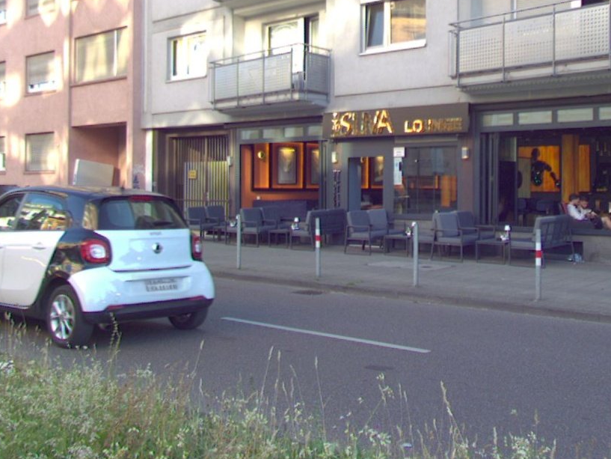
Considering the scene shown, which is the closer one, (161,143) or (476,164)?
(476,164)

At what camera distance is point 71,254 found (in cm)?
712

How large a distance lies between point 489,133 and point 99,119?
14.0 m

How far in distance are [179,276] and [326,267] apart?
24.1 feet

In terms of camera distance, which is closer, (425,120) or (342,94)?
(425,120)

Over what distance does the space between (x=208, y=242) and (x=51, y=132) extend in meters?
21.9

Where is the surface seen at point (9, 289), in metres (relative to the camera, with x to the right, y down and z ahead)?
(-3.03, 0.58, 7.87)

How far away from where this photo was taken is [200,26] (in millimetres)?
21023

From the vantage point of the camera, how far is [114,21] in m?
23.6

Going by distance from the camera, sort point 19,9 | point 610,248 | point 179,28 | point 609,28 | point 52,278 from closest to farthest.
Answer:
1. point 52,278
2. point 609,28
3. point 610,248
4. point 179,28
5. point 19,9

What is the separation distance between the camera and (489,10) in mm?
15373

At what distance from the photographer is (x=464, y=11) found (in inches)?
600

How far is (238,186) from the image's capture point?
67.7 feet

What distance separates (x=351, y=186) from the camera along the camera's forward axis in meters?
18.1

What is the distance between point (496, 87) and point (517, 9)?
6.53 feet

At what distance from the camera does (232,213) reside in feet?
65.5

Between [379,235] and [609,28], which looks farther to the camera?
[379,235]

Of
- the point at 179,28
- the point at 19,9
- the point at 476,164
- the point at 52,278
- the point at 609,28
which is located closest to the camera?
the point at 52,278

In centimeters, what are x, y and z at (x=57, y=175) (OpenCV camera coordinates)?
(-882, -188, 2694)

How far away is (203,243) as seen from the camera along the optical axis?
7159 mm

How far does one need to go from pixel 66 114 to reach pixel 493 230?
1628 cm

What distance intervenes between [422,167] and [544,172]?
6.26 m

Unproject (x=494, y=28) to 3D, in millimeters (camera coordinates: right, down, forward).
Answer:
(3632, -3737, 13901)
